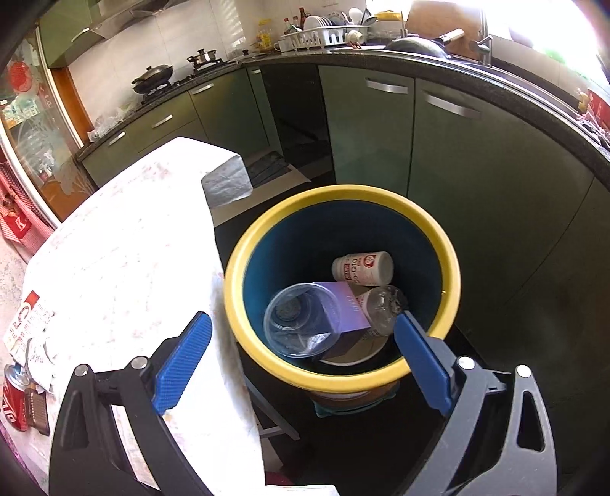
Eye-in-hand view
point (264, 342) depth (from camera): 20 cm.
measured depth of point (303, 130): 101 cm.
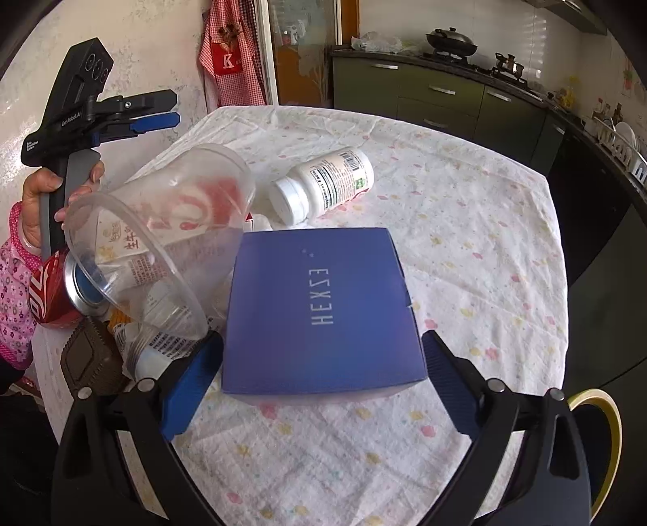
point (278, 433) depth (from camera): 11 cm.
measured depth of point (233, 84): 82 cm.
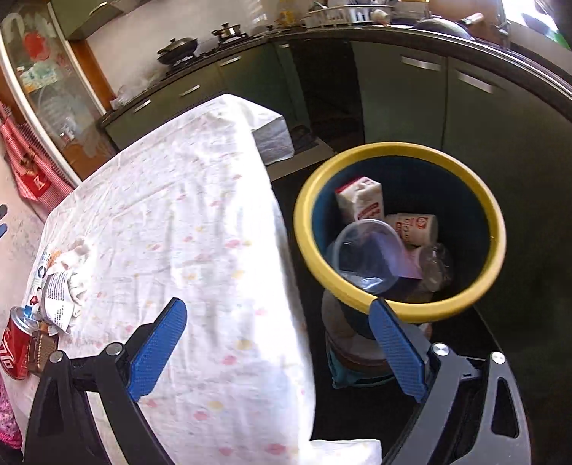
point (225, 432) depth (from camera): 9 cm.
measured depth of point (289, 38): 94 cm.
